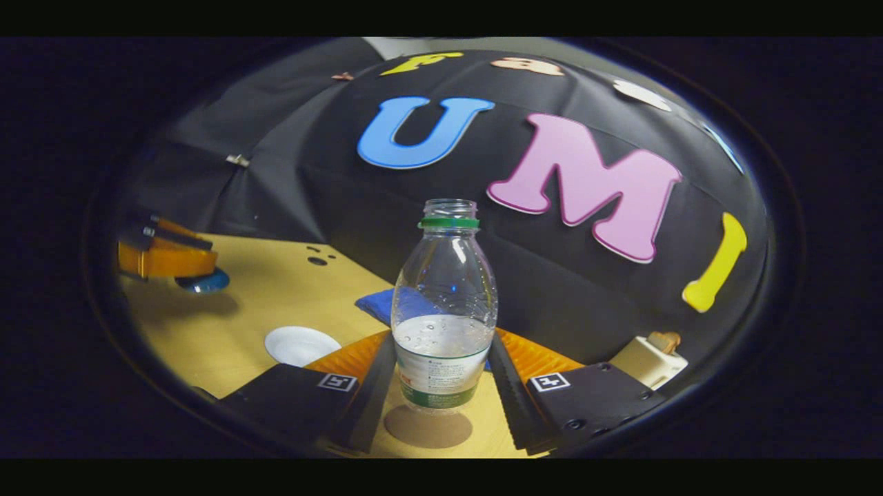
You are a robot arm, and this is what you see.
depth of the bottle located at (443, 322)
Measure in metres.
Answer: 0.112
The bottle located at (443, 322) — how wide is it in reality (metres)?
Answer: 0.058
